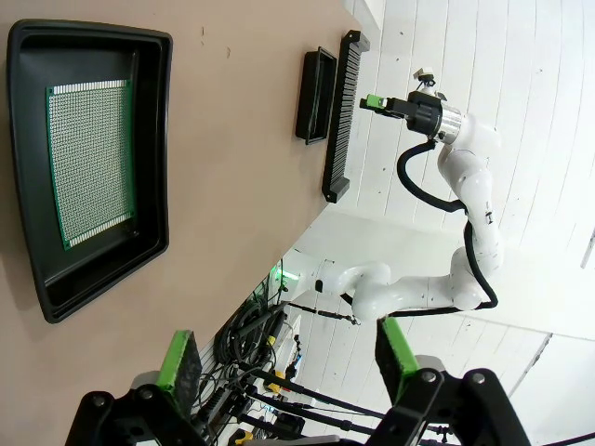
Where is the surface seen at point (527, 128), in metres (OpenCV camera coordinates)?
(1.396, -0.599, 1.634)

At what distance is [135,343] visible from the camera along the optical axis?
30.9 cm

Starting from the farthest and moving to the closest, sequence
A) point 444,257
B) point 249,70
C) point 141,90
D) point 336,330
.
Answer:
point 336,330 → point 444,257 → point 249,70 → point 141,90

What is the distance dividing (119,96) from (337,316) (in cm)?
228.6

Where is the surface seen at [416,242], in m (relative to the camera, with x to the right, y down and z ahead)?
(0.765, 0.091, 2.048)

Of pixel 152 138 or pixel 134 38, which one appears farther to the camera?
pixel 152 138

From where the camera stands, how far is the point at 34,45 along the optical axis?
5.29 inches

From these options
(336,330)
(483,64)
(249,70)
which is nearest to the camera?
(249,70)

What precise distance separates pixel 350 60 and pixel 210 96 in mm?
599

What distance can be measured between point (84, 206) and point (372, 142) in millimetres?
1927

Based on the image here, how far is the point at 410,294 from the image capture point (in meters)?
0.956

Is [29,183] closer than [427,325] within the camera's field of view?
Yes

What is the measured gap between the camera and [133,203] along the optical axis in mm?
272

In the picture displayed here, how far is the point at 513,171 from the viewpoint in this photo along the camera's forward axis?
5.695 feet

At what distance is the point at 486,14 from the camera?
150.1 cm

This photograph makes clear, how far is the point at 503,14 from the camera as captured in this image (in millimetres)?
1456

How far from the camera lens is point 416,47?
1.721 m

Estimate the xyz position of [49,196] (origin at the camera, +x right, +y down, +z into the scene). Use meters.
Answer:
(-0.168, -0.021, 0.185)

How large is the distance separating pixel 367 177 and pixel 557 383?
2.425 metres

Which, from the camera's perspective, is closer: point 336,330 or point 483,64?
point 483,64

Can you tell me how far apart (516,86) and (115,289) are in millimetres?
2178

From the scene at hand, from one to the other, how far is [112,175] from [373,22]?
1262mm

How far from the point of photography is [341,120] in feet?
2.841
